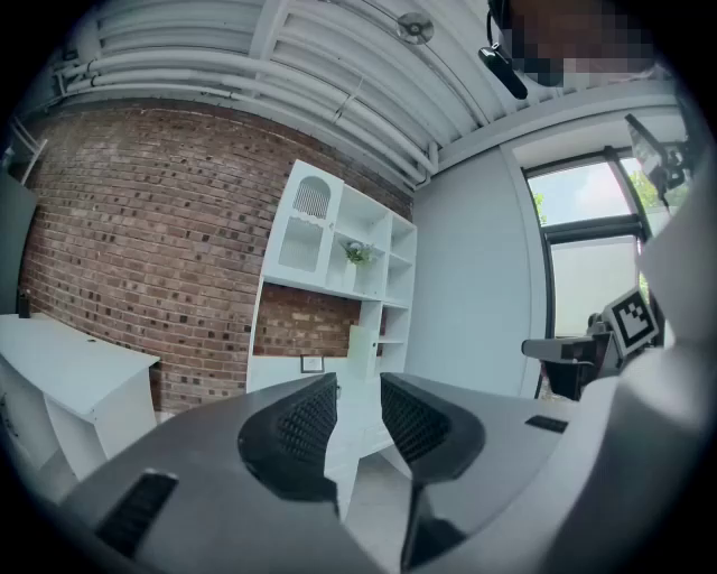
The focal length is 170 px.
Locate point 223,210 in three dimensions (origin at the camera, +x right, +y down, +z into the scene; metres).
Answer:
(-0.829, -0.473, 0.824)

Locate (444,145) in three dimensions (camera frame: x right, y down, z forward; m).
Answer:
(0.908, -1.505, 1.363)

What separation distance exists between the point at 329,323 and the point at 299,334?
22.9 cm

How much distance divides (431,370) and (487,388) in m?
0.464

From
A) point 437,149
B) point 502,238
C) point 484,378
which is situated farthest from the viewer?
point 437,149

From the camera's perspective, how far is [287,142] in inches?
41.33

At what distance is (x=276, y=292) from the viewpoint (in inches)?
39.18

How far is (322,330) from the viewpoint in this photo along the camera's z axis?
115.5cm

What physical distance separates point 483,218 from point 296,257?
1.457 meters

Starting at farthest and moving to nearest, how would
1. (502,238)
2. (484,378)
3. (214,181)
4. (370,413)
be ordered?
(502,238)
(484,378)
(214,181)
(370,413)

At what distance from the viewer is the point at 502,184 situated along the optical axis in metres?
1.035

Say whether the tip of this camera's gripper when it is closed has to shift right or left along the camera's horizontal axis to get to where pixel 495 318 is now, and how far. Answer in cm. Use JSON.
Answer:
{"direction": "right", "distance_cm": 95.5}

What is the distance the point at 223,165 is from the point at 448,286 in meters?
1.923

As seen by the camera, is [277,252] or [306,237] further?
[306,237]

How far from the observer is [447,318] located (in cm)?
127.5

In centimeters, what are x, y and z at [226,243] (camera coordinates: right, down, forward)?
(-78.0, -25.6, 84.0)

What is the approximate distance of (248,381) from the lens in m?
0.615

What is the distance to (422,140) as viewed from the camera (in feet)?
4.527

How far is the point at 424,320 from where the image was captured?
144.8 centimetres

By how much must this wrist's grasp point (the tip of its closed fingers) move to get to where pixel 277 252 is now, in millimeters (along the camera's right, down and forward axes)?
(-374, -208, 603)

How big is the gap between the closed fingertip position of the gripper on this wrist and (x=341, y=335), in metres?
1.175

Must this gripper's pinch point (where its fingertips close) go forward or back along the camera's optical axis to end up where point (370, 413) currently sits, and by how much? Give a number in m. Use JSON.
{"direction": "forward", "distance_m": 0.525}

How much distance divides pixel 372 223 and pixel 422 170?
893mm

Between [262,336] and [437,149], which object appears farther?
[437,149]

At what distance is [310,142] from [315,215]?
3.112ft

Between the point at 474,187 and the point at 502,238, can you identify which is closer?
the point at 502,238

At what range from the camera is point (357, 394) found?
805 millimetres
